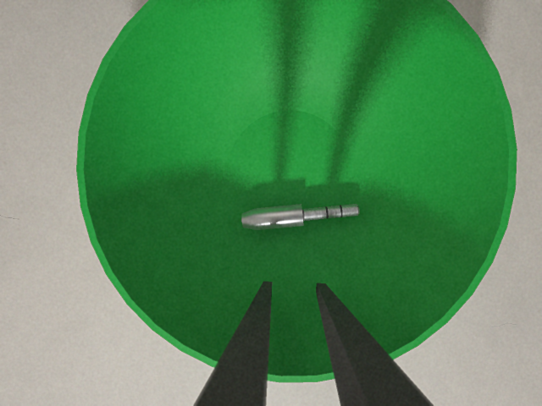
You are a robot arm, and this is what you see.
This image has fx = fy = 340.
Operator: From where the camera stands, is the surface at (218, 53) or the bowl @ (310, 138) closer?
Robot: the surface at (218, 53)
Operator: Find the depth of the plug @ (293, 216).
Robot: about 17.7 cm
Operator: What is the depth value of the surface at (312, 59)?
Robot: about 16.9 cm
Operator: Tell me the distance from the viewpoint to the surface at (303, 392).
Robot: about 20.7 cm
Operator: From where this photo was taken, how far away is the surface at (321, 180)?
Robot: about 18.8 cm
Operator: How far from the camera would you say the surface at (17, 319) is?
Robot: about 20.9 cm
